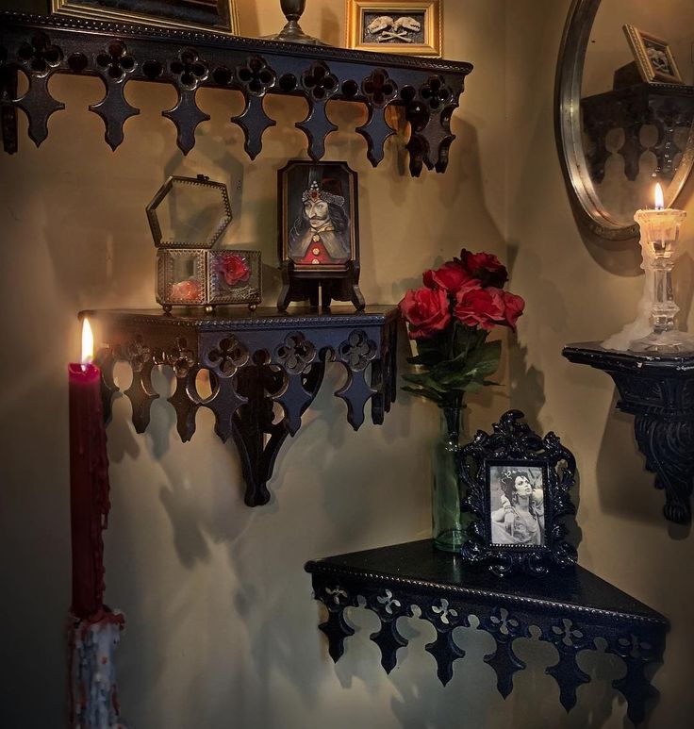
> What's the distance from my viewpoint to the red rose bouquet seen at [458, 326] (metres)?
Depth: 1.44 metres.
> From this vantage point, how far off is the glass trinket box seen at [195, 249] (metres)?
1.30 metres or so.
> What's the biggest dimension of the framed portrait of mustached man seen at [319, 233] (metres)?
Estimated 0.16 metres.
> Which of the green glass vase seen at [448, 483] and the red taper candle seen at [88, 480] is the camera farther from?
The farther one is the green glass vase.
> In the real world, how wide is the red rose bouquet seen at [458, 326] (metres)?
Around 0.12 metres, I'd say.
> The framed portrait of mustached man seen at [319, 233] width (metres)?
About 0.09 metres across.
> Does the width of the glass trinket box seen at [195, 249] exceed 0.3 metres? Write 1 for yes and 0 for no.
0
